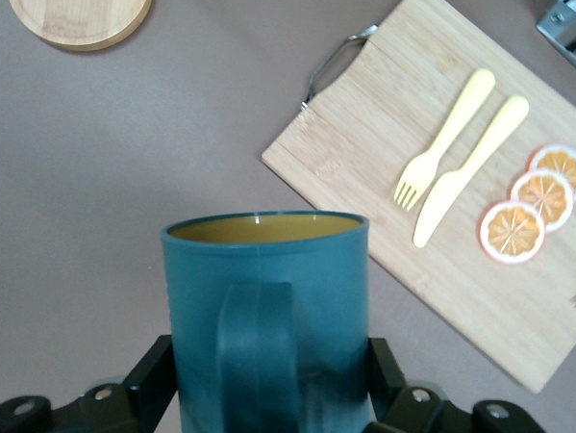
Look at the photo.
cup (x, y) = (266, 320)
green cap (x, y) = Green cap not visible
